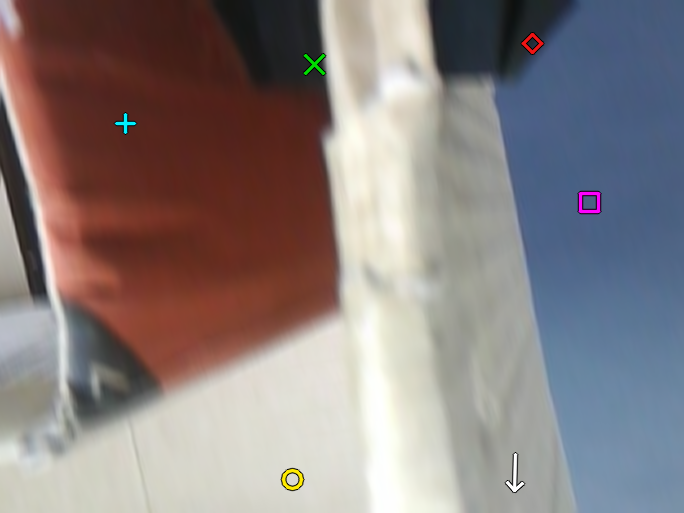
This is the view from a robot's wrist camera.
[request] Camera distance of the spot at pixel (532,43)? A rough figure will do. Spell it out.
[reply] ten centimetres
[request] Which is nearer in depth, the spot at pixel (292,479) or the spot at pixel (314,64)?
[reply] the spot at pixel (314,64)
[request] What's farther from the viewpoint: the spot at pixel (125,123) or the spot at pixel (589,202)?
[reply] the spot at pixel (589,202)
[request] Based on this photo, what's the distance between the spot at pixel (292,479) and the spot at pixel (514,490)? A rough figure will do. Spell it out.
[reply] nineteen centimetres
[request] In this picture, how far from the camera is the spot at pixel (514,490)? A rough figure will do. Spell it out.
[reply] eleven centimetres
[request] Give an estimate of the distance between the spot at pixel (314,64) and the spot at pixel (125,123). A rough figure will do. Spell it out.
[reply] five centimetres
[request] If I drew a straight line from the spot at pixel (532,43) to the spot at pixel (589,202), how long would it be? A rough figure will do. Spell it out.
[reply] forty-eight centimetres
